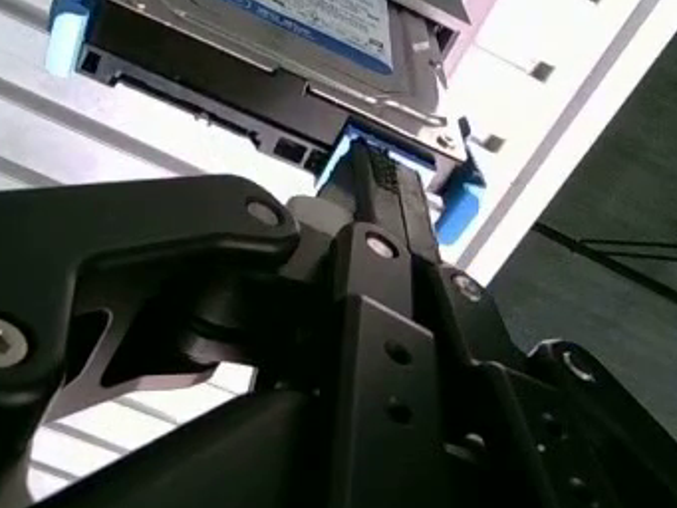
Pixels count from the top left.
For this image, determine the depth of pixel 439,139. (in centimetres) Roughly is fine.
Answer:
21
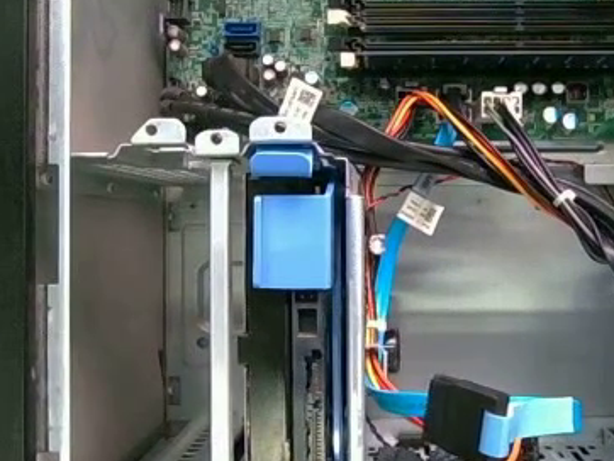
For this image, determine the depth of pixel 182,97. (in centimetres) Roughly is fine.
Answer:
30
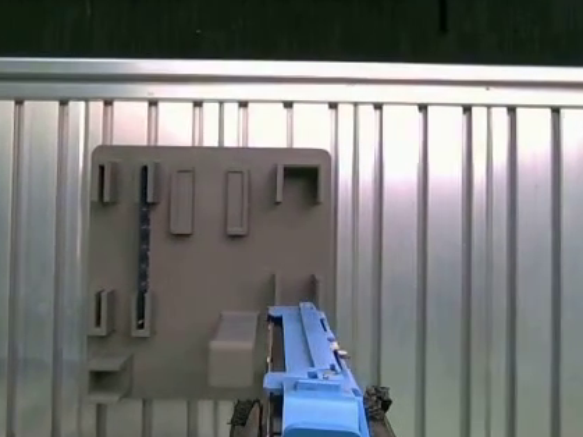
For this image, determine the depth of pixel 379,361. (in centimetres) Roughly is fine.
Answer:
49
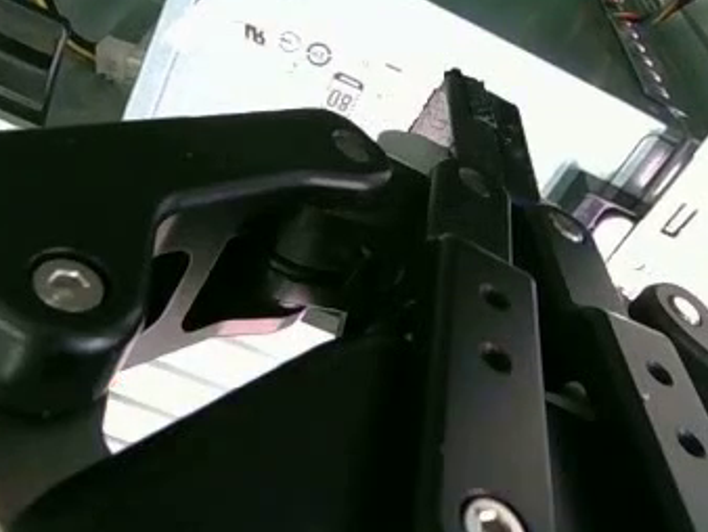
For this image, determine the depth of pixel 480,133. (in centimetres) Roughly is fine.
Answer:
14
